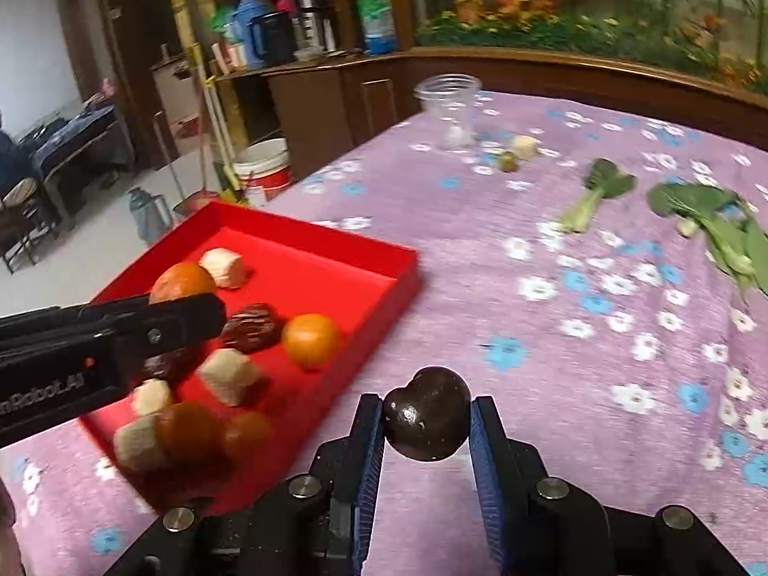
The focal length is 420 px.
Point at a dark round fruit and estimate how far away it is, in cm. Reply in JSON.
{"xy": [427, 413], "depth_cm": 11.3}
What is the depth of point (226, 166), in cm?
200.1
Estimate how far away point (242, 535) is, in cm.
6.5
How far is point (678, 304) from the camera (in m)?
0.264
